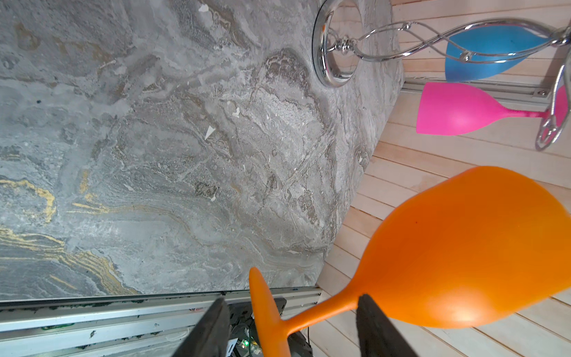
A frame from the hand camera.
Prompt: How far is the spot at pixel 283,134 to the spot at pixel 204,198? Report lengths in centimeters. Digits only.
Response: 17.1

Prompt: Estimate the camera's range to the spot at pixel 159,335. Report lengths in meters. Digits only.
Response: 0.359

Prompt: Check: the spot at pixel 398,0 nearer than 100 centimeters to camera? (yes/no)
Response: Yes.

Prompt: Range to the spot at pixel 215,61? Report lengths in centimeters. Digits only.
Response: 29.2

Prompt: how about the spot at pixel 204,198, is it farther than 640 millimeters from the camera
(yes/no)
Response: No.

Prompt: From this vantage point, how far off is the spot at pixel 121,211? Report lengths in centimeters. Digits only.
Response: 26.7

